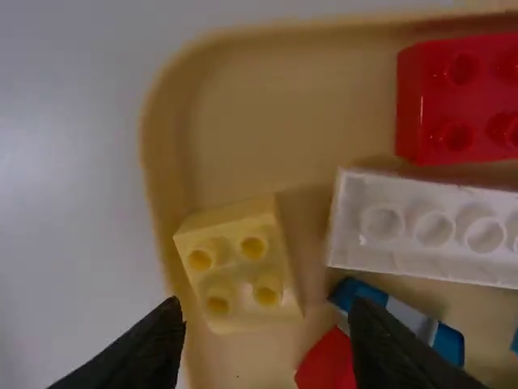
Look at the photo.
[request] how far is the white brick at pixel (429,228) from the tray at pixel (284,105) in real life
I need it in inches. Answer in a sentence.
[reply] It's about 2.4 inches.
[request] What does the pale yellow two-by-two block measure across in inches? Answer in a sentence.
[reply] I'd put it at 1.3 inches.
